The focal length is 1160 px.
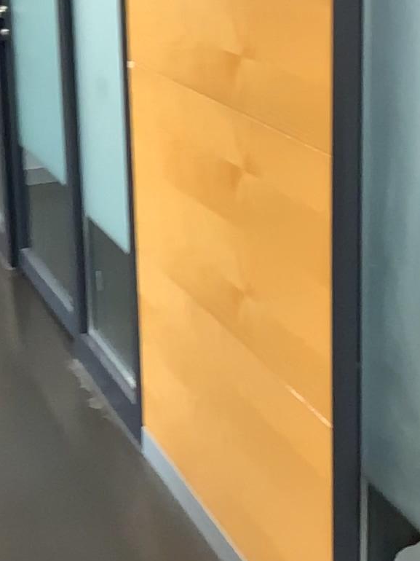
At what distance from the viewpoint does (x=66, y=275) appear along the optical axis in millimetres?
3848

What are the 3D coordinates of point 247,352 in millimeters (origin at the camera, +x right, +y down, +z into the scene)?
(73, 141, 2352)

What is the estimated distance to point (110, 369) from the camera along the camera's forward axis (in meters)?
3.52

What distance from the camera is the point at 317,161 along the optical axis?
6.79 ft

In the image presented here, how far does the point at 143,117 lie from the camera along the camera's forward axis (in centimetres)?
258

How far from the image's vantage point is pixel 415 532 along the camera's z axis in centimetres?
212

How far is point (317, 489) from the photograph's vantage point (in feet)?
7.56

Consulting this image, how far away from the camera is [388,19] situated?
5.96 feet

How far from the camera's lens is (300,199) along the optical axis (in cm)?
213

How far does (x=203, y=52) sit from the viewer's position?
7.81 ft
